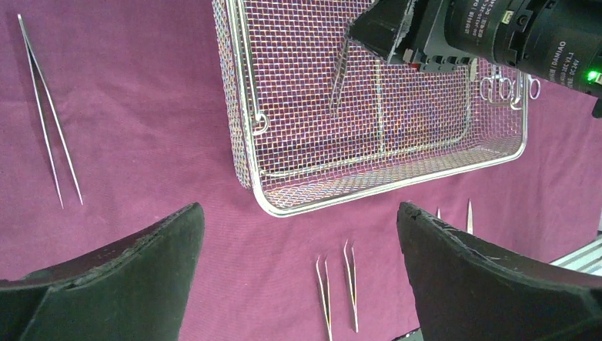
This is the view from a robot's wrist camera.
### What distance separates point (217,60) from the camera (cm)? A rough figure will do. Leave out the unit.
28

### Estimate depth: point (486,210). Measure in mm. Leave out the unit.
481

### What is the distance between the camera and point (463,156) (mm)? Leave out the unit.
395

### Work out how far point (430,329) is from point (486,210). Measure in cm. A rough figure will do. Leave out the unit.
44

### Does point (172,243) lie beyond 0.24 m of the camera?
no

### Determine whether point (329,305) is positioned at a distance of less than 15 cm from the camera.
no

